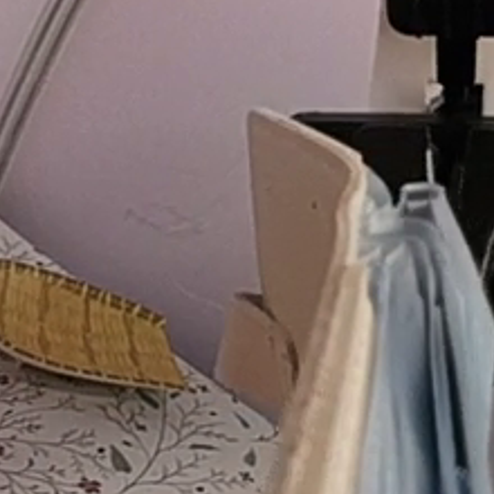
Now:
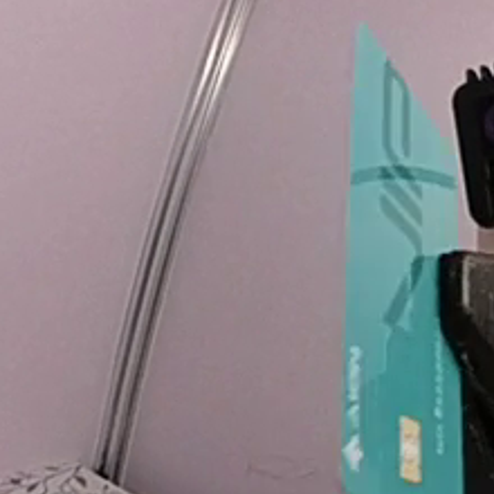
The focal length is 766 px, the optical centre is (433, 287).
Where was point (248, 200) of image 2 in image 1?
out of view
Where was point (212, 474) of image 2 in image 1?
[88, 213]
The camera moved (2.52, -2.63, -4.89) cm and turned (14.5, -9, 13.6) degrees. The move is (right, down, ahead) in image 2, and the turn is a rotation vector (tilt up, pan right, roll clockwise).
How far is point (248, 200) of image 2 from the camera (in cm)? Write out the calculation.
Same point in image 1: out of view, so can't triangulate
Estimated depth ≈ 93.3 cm
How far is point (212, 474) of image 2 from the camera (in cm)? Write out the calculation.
Same point in image 1: (88, 213)
Lens distortion: too large to triangulate
Estimated depth ≈ 92.7 cm
